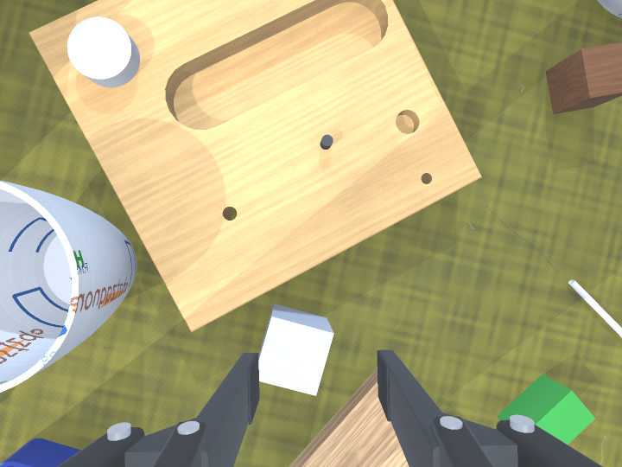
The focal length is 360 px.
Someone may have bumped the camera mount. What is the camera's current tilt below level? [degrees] 86
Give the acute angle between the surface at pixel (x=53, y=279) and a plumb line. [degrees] 90
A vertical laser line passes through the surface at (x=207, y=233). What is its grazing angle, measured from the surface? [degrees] 90
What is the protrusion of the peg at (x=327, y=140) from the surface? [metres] 0.007
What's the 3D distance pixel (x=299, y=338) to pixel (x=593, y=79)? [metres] 0.190
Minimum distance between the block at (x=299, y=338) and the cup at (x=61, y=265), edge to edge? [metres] 0.064
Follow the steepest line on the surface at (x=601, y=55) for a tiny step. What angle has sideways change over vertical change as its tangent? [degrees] 90
